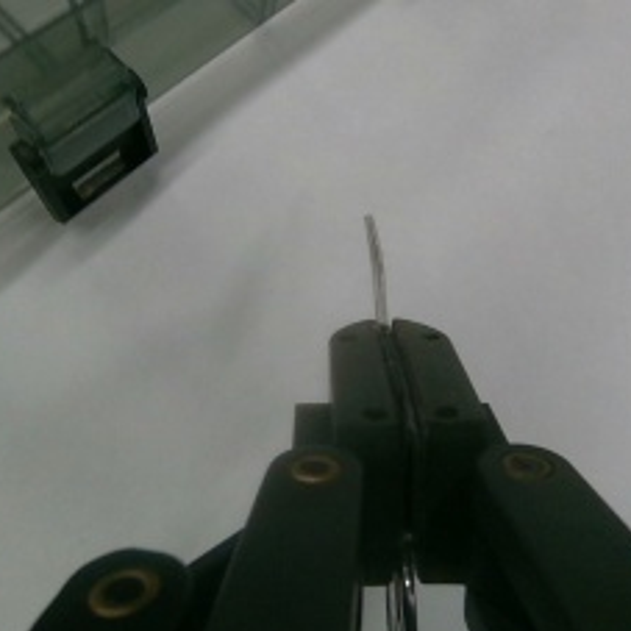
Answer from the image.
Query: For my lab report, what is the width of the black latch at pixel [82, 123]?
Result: 2.6 centimetres
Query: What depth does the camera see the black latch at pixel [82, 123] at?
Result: 10.9 centimetres
